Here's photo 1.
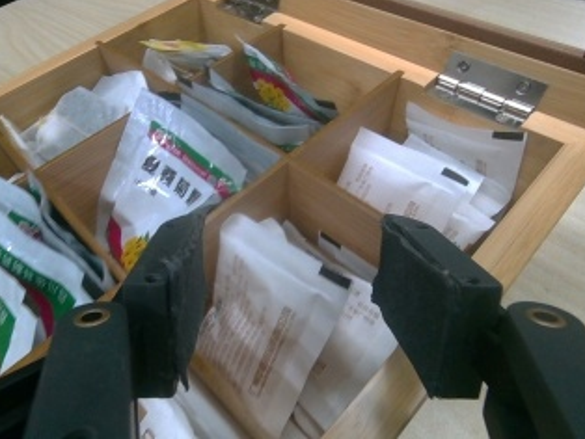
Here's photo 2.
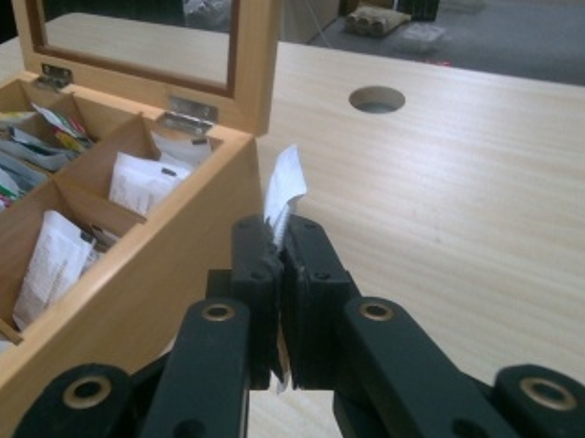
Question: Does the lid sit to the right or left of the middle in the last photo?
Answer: left

